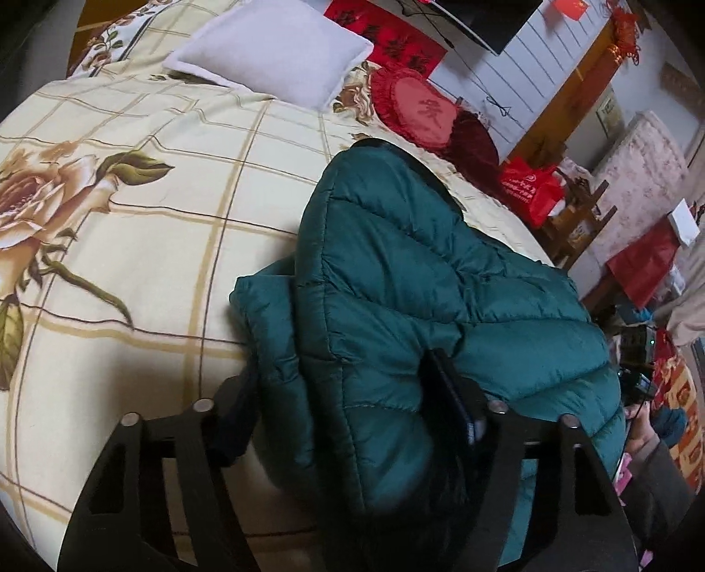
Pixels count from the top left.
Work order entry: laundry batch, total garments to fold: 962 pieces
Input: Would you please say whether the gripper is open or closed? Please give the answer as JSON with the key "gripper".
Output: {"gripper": "open"}
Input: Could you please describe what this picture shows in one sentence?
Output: A black gripper is at a dark green quilted jacket on a bed with a cream checked and floral cover, with red decorations and other household items in the background.
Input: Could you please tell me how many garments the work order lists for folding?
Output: 962 pieces
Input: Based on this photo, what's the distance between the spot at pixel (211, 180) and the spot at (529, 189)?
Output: 142.2 centimeters
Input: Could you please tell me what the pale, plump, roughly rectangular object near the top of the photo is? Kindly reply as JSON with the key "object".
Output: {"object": "pillow"}
